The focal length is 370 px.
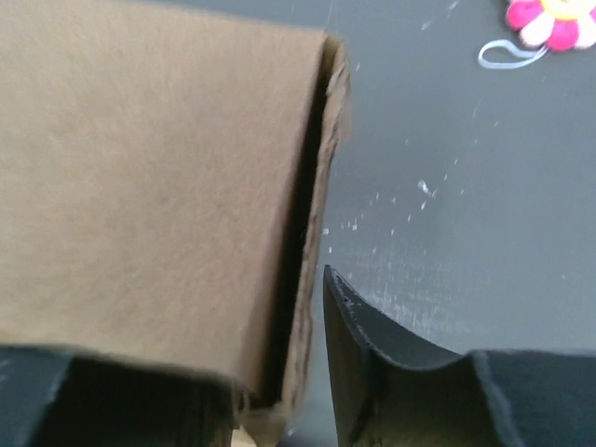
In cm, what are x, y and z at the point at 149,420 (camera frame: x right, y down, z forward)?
(-2.0, 2.7, 5.0)

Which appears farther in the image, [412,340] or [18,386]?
[412,340]

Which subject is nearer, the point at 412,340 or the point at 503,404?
the point at 503,404

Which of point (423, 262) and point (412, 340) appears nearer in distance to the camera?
point (412, 340)

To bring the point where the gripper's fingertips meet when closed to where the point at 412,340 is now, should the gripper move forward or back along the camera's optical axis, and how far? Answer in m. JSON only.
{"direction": "back", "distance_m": 0.069}

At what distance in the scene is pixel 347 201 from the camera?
221 millimetres

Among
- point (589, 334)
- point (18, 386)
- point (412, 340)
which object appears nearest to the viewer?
point (18, 386)

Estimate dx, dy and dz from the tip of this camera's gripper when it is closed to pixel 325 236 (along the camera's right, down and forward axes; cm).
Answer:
(2.0, -1.5, 7.0)

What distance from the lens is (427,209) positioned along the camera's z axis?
0.220 meters

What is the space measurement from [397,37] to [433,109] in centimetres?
5.2

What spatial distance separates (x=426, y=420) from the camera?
0.155 feet

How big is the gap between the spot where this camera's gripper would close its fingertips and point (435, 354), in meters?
0.085

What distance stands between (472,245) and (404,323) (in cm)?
6.2

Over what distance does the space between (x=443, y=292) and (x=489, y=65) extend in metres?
0.145

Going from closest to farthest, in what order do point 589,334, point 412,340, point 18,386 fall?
point 18,386, point 412,340, point 589,334

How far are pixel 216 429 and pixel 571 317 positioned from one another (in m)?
0.225

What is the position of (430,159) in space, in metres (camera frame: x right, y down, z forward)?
(0.081, -0.041, 0.222)

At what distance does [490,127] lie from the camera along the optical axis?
0.224 meters

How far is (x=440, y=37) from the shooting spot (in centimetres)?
22.9

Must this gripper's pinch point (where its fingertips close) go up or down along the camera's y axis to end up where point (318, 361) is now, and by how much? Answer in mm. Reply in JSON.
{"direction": "down", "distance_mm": 58}

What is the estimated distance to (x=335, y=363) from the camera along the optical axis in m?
0.110

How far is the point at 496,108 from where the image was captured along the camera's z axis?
8.85 inches

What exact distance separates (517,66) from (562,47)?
26mm

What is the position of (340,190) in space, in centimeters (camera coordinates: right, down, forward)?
(2.6, -2.2, 22.1)

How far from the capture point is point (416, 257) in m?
0.217

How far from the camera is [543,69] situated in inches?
8.92

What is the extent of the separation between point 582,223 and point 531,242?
34mm
